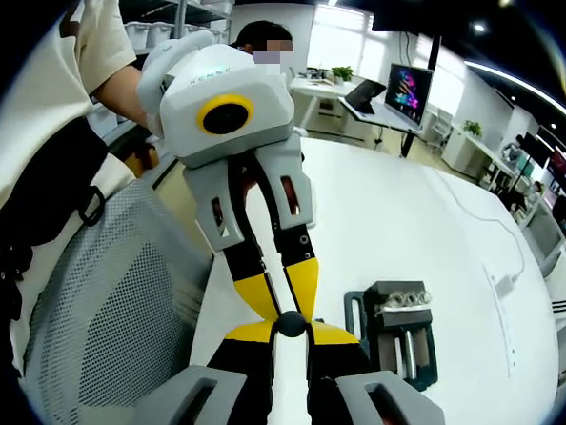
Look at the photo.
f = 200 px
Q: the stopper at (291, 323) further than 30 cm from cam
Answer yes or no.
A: No
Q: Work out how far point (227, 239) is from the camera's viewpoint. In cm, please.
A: About 12.1 cm
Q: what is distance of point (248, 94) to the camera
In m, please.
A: About 0.077 m
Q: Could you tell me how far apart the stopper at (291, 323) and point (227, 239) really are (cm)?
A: About 6.5 cm
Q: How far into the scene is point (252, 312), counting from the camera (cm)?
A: About 21.7 cm
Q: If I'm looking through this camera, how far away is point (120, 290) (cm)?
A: About 14.4 cm
